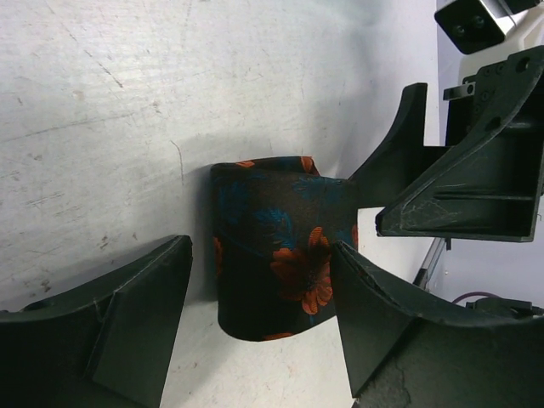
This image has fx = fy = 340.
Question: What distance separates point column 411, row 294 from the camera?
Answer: 8.5cm

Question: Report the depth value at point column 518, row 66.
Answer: 17.6cm

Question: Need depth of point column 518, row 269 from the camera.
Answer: 65.8cm

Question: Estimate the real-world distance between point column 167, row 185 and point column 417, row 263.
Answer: 48.1cm

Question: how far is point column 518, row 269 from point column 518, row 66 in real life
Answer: 63.4cm

